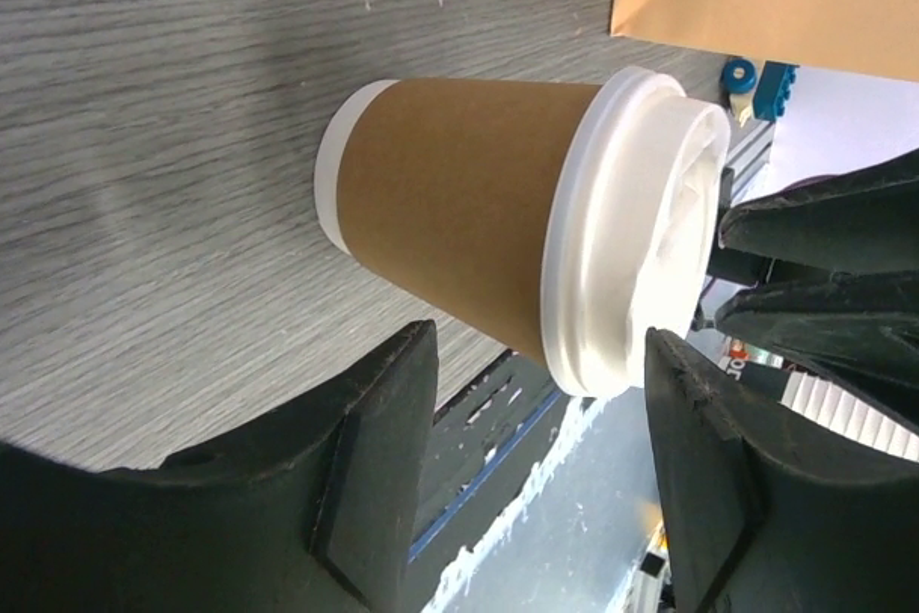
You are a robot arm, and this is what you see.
Input: Compute the distance along the gripper's forward axis from the finger tips to the white lid @ (636, 197). Report lengths in millimetres.
Output: About 19 millimeters.
Input: Left or right: where is the white lid @ (636, 197) relative to the jaws?
Output: Right.
